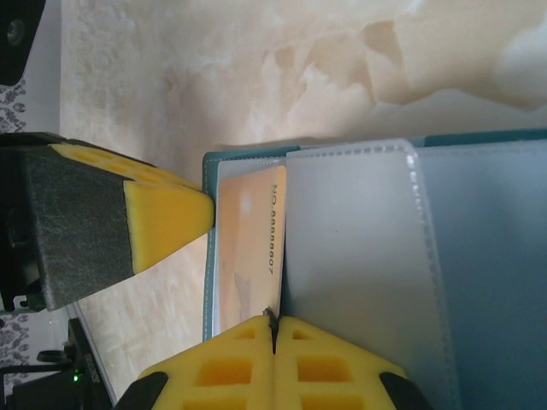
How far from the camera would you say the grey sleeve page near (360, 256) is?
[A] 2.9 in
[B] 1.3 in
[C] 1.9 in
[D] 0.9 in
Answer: [A] 2.9 in
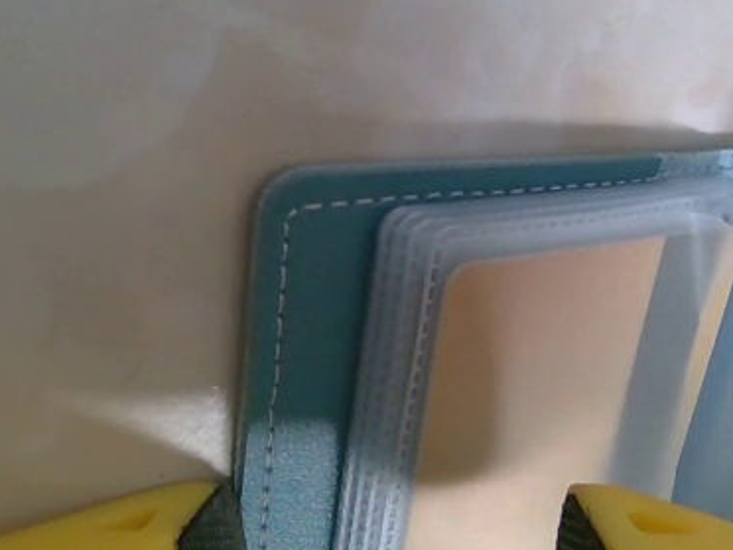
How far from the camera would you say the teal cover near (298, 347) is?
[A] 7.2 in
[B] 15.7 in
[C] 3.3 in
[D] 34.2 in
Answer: [C] 3.3 in
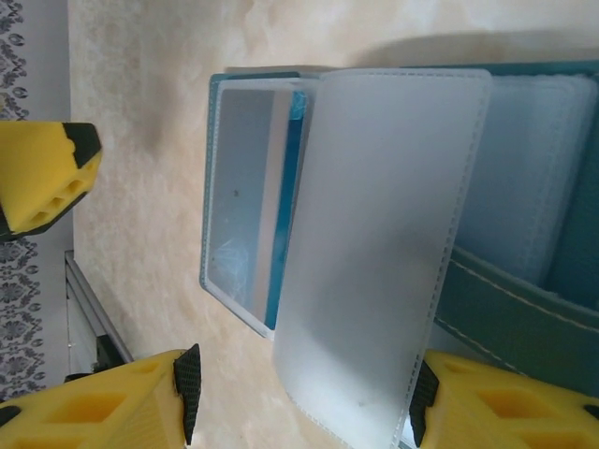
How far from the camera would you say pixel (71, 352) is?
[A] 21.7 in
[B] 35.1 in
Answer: [A] 21.7 in
